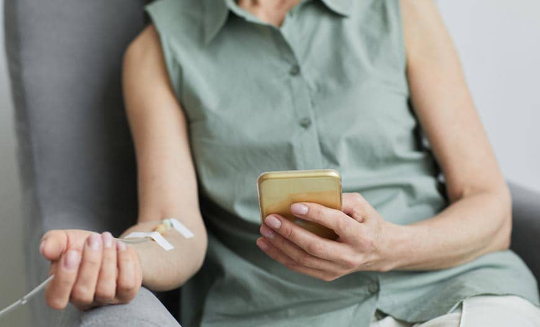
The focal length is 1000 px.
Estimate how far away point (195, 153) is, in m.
1.105
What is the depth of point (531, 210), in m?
1.124
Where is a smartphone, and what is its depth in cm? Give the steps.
Location: (299, 192)
Edges: (256, 190), (341, 198)
Span in pixels = √((341 - 256)² + (198 - 190)²) = 85 px
Physical span ≈ 7.1 cm
Distance from the camera = focal length × physical span / span in pixels = 1000 × 7.1 / 85 = 83.5 cm
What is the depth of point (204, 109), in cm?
108.3
